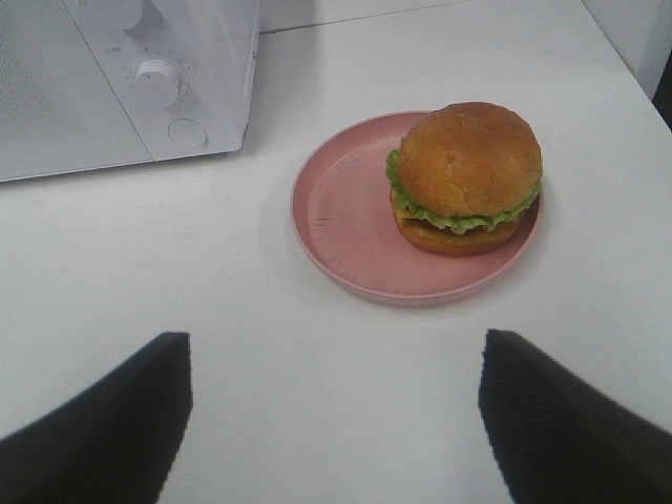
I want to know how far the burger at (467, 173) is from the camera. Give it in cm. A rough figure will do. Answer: About 35 cm
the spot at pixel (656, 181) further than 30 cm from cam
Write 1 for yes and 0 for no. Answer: 1
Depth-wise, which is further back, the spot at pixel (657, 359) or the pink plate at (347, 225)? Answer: The pink plate at (347, 225)
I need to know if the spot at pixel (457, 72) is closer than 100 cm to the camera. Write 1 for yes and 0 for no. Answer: 1
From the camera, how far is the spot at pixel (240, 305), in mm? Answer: About 420 mm
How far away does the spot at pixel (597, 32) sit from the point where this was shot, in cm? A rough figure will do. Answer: About 59 cm
